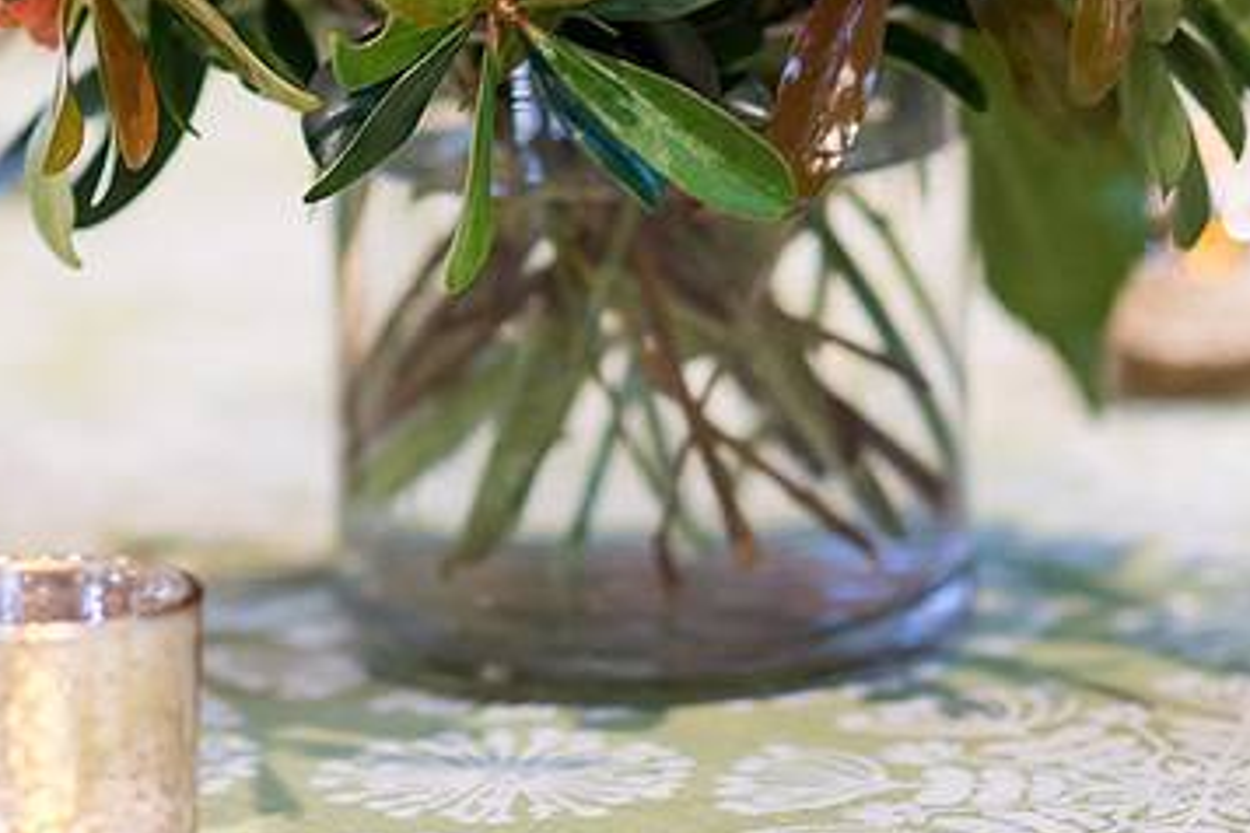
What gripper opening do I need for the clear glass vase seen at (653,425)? I'd say 0.12m.
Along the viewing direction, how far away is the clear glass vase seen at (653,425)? Its depth is about 1.31m.
